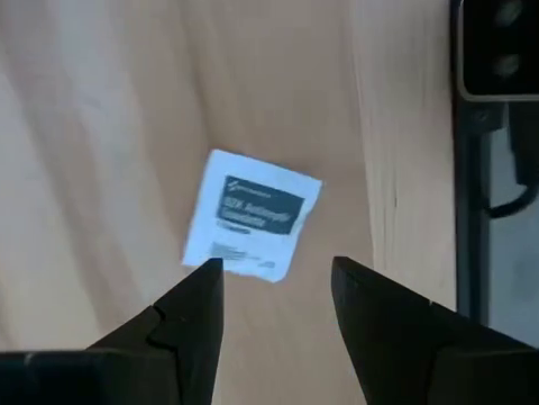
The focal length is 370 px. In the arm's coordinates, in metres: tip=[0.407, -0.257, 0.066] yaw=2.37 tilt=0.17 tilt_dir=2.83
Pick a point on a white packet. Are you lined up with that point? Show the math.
White packet: at (257, 197)
Spot straight below the gripper: (245, 213)
Error right in the image ≈ 0.006 m
Error up in the image ≈ 0.007 m
Image right, in the arm's axes = (cos(yaw), sin(yaw)) = (cos(2.37), sin(2.37)) = (-0.717, 0.697)
Image up, in the arm's axes = (-sin(yaw), cos(yaw)) = (-0.697, -0.717)
Move = error right · image right + error up · image up = 0.006 · (-0.717, 0.697) + 0.007 · (-0.697, -0.717) = (-0.009, -0.001) m
Target = tip + move = (0.407, -0.257) + (-0.009, -0.001) = (0.398, -0.258) m
Distance to move = √((-0.009)² + (-0.001)²) = 0.009 m
Lined up (within 0.02 m)? 0.009 < 0.02, so yes
